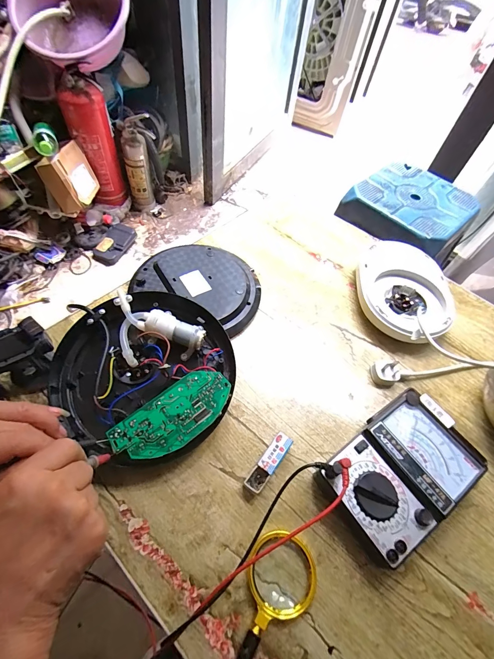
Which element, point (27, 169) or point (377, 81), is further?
point (377, 81)

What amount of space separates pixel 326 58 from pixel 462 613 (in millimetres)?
2293

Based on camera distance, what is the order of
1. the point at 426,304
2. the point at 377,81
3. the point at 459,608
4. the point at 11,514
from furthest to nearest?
1. the point at 377,81
2. the point at 426,304
3. the point at 459,608
4. the point at 11,514

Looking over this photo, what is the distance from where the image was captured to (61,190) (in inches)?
38.44

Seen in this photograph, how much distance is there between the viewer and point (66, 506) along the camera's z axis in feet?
0.725

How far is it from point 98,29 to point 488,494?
1.506 m

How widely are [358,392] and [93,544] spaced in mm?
356

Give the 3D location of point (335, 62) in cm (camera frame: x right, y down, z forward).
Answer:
(47.8, -143.5, 165.5)

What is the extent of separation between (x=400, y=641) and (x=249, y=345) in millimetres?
351

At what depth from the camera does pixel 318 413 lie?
0.424 meters

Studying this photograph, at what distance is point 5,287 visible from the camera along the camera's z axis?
0.991 metres

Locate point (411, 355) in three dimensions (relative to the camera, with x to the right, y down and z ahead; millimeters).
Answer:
(259, 41, 492)

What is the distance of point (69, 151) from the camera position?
98.6 centimetres

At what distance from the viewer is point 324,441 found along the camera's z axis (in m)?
0.400

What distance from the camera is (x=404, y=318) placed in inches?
19.45

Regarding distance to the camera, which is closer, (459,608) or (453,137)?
(459,608)

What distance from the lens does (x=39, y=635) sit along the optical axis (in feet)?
0.659

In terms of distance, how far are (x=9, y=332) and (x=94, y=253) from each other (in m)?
0.877

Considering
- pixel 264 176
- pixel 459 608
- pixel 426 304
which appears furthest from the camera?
pixel 264 176

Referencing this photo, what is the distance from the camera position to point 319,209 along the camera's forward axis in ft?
7.482

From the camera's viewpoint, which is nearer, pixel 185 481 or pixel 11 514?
pixel 11 514

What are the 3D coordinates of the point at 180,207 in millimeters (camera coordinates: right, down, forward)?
(-297, -546, 1366)

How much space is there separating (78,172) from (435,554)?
4.289 feet
